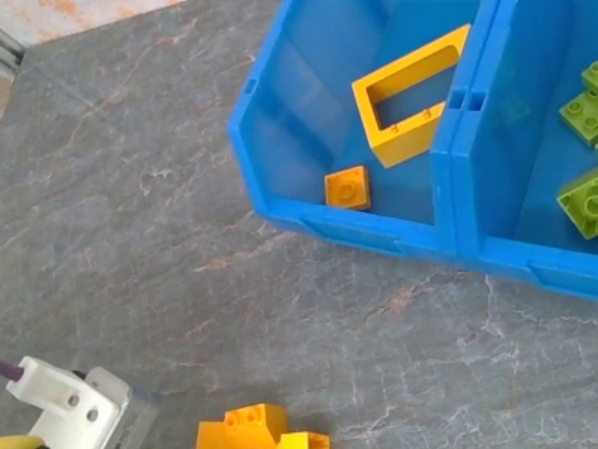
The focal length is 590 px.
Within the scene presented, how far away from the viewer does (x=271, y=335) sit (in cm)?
43.8

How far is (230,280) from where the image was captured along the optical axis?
1.565ft

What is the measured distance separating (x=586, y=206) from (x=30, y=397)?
0.321 meters

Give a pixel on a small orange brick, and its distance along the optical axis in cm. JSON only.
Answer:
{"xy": [347, 188], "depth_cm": 43.6}

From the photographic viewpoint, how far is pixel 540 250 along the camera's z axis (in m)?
0.308

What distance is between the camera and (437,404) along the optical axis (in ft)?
1.175

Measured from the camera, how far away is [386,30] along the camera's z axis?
1.609 ft

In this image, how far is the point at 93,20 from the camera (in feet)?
2.435

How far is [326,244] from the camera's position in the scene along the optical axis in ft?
1.464

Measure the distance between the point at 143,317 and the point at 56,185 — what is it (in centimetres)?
22.0

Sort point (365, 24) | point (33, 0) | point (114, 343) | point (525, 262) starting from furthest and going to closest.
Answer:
point (33, 0)
point (114, 343)
point (365, 24)
point (525, 262)

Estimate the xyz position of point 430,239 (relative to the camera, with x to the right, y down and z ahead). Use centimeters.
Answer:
(7.8, 0.9, 34.4)

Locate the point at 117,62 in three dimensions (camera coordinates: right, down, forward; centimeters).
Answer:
(-20.1, -18.1, 67.7)

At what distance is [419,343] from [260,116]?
7.17 inches

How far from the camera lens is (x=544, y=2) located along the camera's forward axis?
1.125ft

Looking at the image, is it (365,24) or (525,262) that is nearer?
(525,262)

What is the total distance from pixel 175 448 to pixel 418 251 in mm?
240

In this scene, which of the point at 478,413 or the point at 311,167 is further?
the point at 311,167
